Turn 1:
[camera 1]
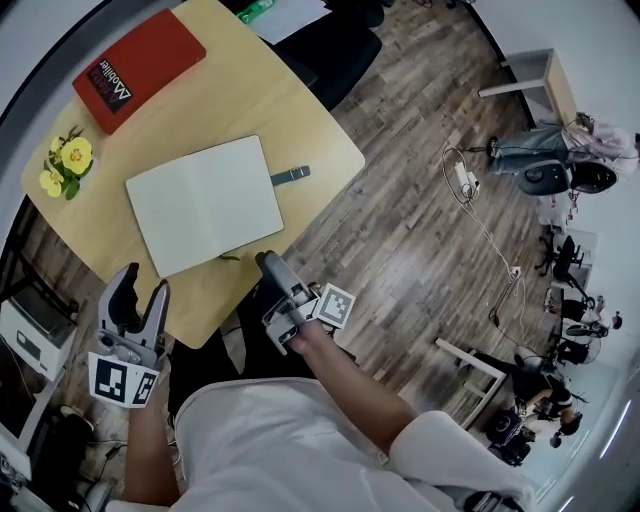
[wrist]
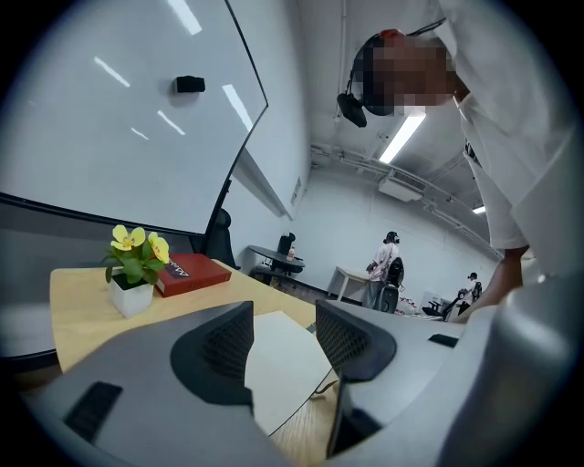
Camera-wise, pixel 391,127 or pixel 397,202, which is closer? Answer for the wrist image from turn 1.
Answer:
pixel 391,127
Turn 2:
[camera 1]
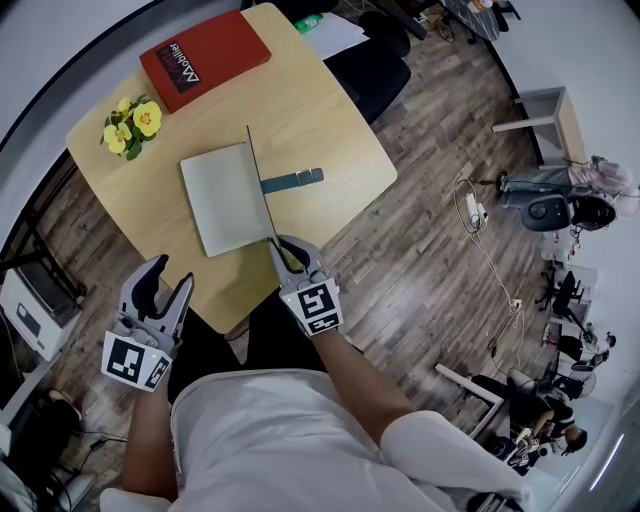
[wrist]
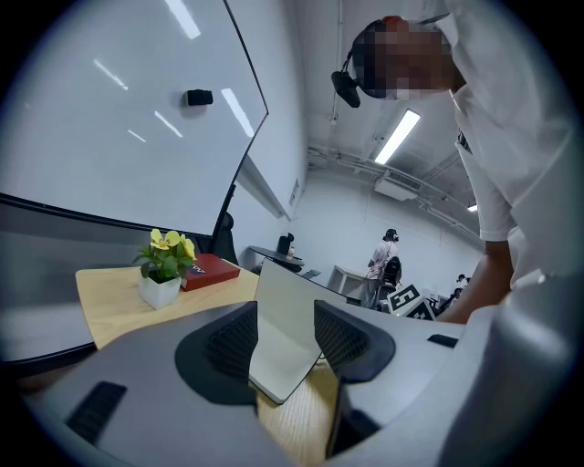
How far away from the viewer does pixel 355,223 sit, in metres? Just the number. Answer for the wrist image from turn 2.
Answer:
3.31
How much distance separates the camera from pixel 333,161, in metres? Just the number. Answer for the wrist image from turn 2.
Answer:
3.22
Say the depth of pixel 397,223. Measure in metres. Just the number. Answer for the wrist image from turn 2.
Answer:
3.14
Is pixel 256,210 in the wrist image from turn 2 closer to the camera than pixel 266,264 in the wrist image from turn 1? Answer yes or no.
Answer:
yes
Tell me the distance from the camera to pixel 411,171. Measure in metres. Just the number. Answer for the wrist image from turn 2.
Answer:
2.58
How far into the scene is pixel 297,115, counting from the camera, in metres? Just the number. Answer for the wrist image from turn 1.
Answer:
1.54
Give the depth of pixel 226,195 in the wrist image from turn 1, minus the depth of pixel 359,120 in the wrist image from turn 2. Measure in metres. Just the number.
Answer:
-0.78
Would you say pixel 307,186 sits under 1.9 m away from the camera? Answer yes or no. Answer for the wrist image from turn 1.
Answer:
no
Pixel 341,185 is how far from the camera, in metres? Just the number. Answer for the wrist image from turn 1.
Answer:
3.38
